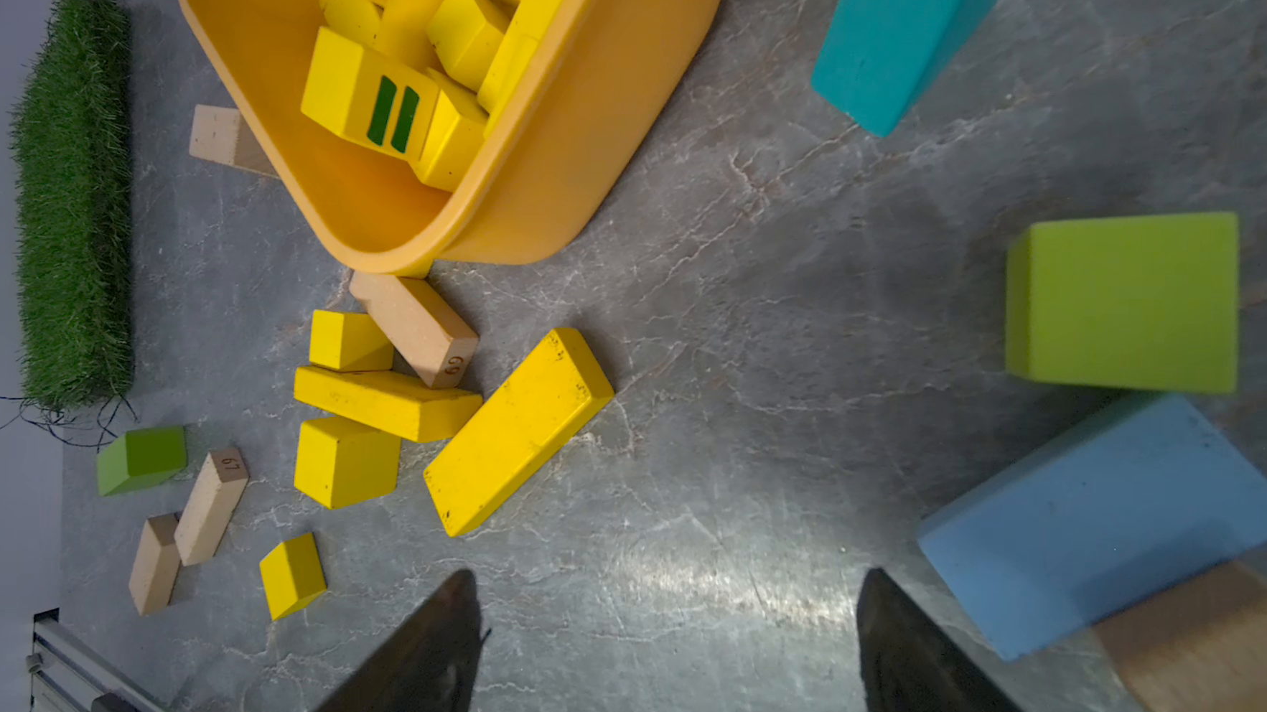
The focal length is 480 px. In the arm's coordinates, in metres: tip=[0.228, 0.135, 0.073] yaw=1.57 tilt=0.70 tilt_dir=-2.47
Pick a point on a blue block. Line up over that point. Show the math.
Blue block: at (1135, 501)
Where the gripper would land: (759, 514)
Error right in the picture ≈ 0.084 m
Error up in the picture ≈ 0.018 m
Picture right, in the arm's axes = (cos(yaw), sin(yaw)) = (cos(1.57), sin(1.57)) = (0.001, 1.000)
Picture up, in the arm's axes = (-sin(yaw), cos(yaw)) = (-1.000, 0.001)
Move = error right × picture right + error up × picture up = 0.084 × (0.001, 1.000) + 0.018 × (-1.000, 0.001) = (-0.018, 0.084) m
Target = tip + move = (0.228, 0.135) + (-0.018, 0.084) = (0.210, 0.219) m
Length of the move = √((-0.018)² + 0.084²) = 0.086 m
Lined up before the move (within 0.02 m)? 0.086 ≥ 0.02, so no
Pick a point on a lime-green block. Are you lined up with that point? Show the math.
Lime-green block: at (1121, 309)
Where the gripper would land: (759, 514)
Error right in the picture ≈ 0.079 m
Error up in the picture ≈ 0.053 m
Picture right, in the arm's axes = (cos(yaw), sin(yaw)) = (cos(1.57), sin(1.57)) = (0.001, 1.000)
Picture up, in the arm's axes = (-sin(yaw), cos(yaw)) = (-1.000, 0.001)
Move = error right × picture right + error up × picture up = 0.079 × (0.001, 1.000) + 0.053 × (-1.000, 0.001) = (-0.053, 0.079) m
Target = tip + move = (0.228, 0.135) + (-0.053, 0.079) = (0.175, 0.214) m
Length of the move = √((-0.053)² + 0.079²) = 0.095 m
Lined up (within 0.02 m)? 0.095 ≥ 0.02, so no
